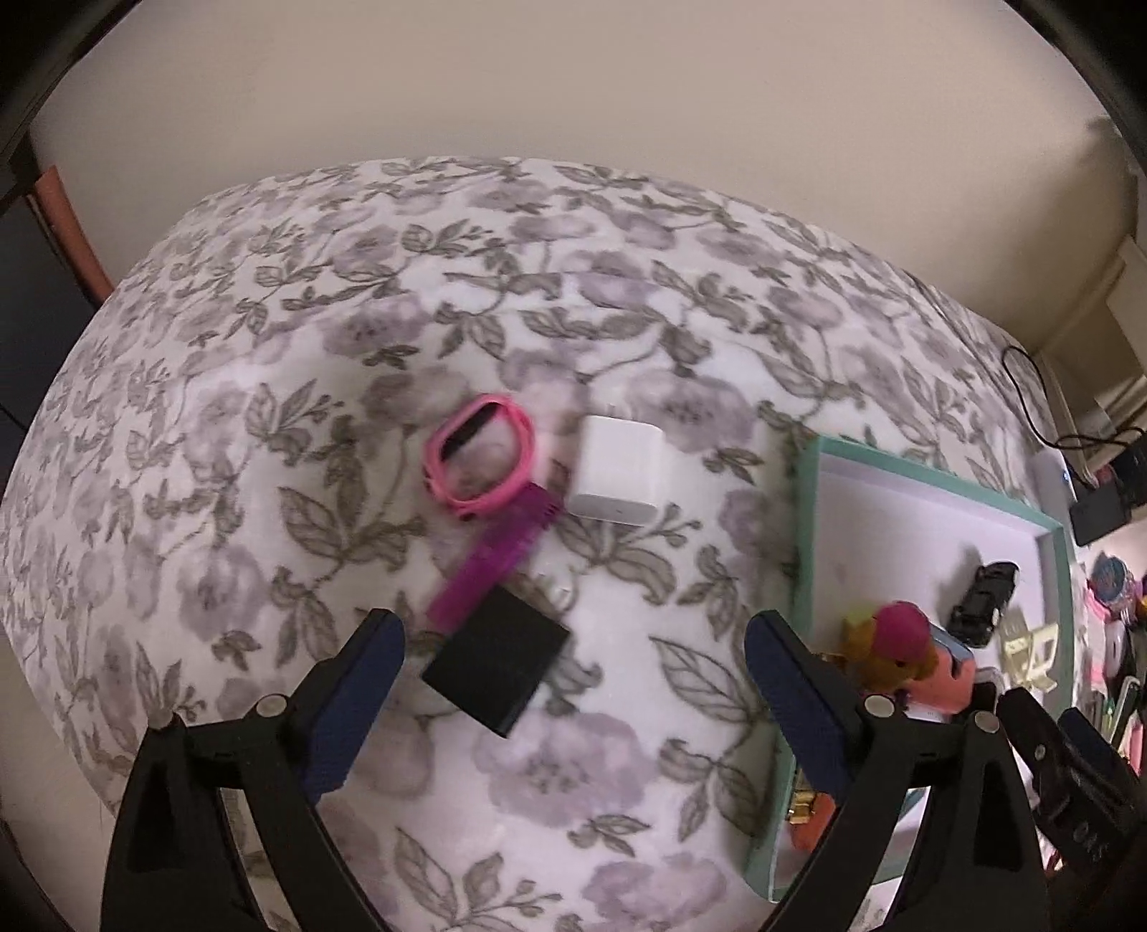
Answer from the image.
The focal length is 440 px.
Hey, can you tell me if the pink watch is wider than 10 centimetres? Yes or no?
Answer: no
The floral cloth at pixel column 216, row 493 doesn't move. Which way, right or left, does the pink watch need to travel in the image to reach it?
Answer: left
